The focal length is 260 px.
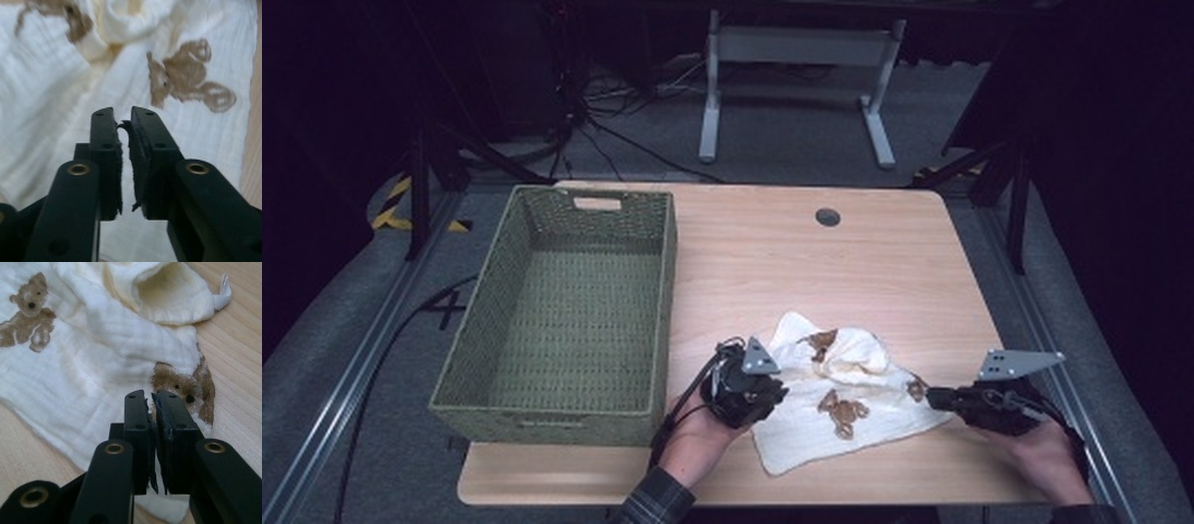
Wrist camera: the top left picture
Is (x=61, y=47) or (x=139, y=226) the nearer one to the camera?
(x=139, y=226)

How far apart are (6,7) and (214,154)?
0.646 feet

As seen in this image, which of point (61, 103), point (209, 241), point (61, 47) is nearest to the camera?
point (209, 241)

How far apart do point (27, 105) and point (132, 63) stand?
0.279 feet

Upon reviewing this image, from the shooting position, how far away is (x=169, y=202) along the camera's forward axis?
3.24 inches

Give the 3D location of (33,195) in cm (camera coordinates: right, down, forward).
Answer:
(-5.5, 3.7, 14.2)

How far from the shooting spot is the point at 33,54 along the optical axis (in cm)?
18.6

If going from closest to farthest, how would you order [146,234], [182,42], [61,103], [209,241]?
[209,241]
[146,234]
[61,103]
[182,42]

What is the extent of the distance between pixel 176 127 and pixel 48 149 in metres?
0.088

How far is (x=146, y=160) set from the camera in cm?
8.4

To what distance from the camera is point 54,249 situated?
49mm

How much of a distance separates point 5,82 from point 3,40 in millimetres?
39

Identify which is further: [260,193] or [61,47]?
[61,47]

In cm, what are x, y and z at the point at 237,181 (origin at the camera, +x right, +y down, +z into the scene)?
(6.8, 3.3, 17.4)

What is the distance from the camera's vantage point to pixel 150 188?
0.082 meters

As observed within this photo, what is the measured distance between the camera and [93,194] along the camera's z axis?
0.063 metres

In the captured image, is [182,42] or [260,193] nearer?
[260,193]

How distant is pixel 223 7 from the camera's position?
25.7cm

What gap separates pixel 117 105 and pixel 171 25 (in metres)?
0.100

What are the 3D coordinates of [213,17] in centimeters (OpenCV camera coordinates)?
(7.5, -10.5, 24.8)

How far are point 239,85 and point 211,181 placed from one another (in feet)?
0.540

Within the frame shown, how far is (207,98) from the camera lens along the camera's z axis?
20.1 centimetres

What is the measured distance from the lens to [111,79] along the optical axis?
190 millimetres
